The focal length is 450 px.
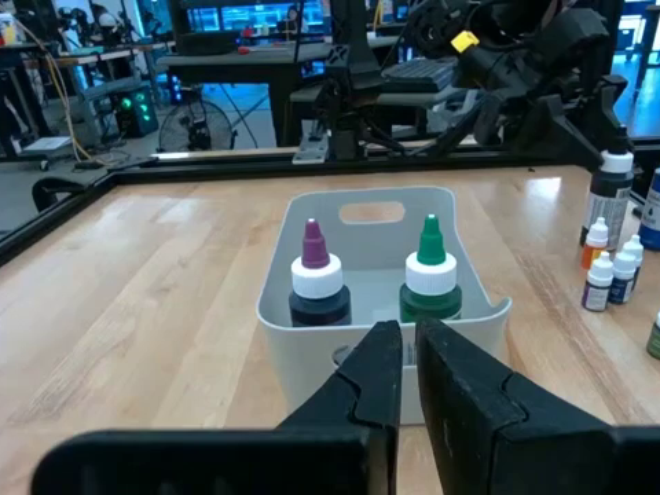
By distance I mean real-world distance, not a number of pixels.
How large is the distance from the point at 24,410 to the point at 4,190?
12.025 ft

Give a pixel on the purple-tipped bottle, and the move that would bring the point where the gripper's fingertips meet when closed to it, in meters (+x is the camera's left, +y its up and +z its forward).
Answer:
[318,281], offset (0.024, 0.002, 0.130)

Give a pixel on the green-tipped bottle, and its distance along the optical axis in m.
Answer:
[431, 281], 0.235 m

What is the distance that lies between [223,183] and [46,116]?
158.56 inches

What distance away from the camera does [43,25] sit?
364.0 centimetres

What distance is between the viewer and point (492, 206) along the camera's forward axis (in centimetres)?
55.5

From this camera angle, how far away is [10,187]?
10.947ft

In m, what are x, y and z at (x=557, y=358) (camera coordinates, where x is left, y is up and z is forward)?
(-0.167, -0.081, 0.313)

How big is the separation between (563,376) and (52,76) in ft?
14.03

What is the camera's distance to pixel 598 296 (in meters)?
0.34

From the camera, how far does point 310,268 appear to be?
0.793 feet

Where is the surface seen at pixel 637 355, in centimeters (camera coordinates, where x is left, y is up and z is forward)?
(-22.6, -7.9, 30.8)

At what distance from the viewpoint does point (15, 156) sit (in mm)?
3669

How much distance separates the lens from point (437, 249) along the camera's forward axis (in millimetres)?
237

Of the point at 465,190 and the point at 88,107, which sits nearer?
the point at 465,190

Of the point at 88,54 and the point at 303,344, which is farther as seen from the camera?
the point at 88,54

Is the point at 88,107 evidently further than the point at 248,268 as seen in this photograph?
Yes

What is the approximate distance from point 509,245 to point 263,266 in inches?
10.26

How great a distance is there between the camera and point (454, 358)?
0.261 ft

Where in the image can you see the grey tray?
(477,310)
